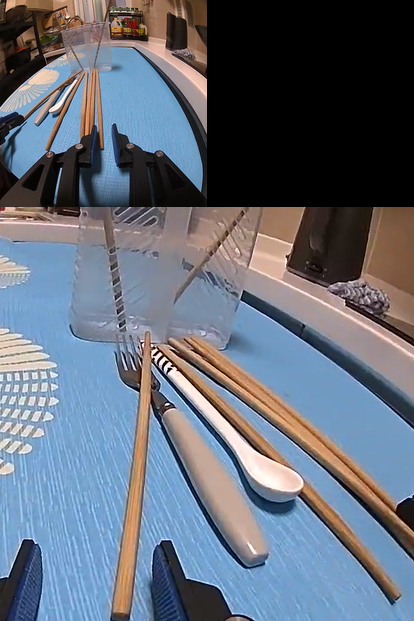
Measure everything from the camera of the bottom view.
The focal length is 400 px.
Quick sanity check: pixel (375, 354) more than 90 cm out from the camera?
No
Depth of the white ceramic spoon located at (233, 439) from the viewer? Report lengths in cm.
About 21.0 cm
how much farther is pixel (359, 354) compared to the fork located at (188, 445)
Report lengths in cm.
About 23.0 cm
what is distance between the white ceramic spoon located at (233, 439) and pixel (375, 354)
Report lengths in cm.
About 26.7 cm
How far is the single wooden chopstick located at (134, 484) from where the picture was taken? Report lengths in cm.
About 16.2 cm
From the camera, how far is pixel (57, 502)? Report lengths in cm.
About 14.4 cm
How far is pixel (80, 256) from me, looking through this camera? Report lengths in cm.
About 27.2 cm
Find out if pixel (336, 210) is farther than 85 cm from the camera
No
